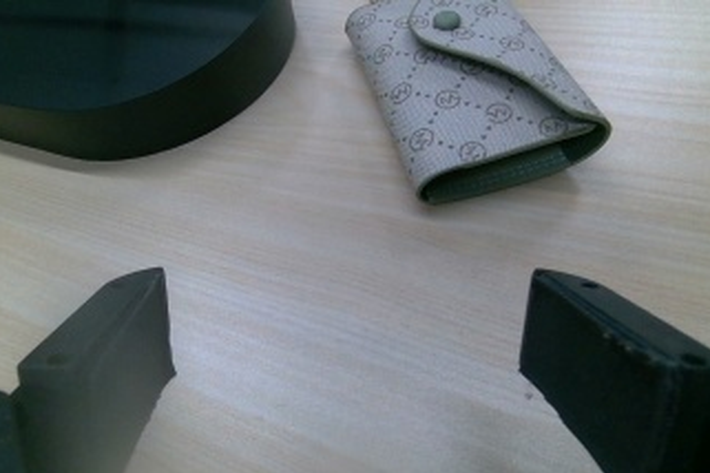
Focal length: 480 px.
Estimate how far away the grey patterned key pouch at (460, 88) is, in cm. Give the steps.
Actual size ≈ 5.9 cm
Opposite edges: (387, 120), (548, 51)
Size in pixels = √((548 − 387)² + (120 − 51)²) = 175 px
Distance from the camera = focal length × actual size ÷ size in pixels = 480 × 5.9 ÷ 175 = 16.2 cm
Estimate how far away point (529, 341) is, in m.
0.097
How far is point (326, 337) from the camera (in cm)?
15.4
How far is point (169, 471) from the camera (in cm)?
14.1
